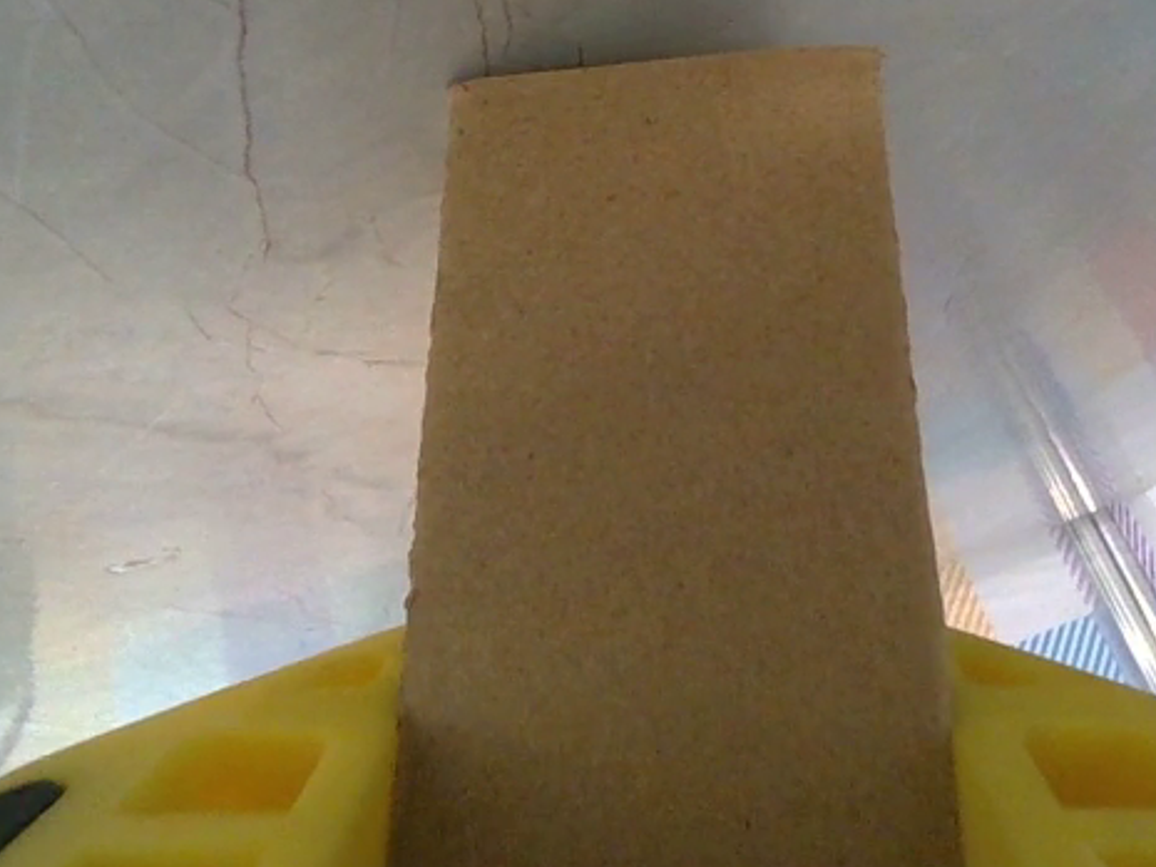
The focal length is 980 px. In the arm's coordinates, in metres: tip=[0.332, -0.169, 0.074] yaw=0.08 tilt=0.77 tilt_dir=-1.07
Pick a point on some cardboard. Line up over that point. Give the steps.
Cardboard: at (665, 450)
Going straight down, the gripper lands at: (487, 197)
Gap right in the image ≈ 0.005 m
Gap up in the image ≈ 0.027 m (as if seen from straight overhead; perspective puts the point's pixel below the landing spot)
Image right, in the arm's axes = (cos(yaw), sin(yaw)) = (cos(0.08), sin(0.08)) = (0.997, 0.080)
Image up, in the arm's axes = (-sin(yaw), cos(yaw)) = (-0.080, 0.997)
Move = gap right × image right + gap up × image up = 0.005 × (0.997, 0.080) + 0.027 × (-0.080, 0.997) = (0.003, 0.027) m
New position = tip + move = (0.332, -0.169) + (0.003, 0.027) = (0.335, -0.142) m
Distance to move = √(0.003² + 0.027²) = 0.027 m
Lined up to begin with (within 0.02 m)? 0.027 ≥ 0.02, so no
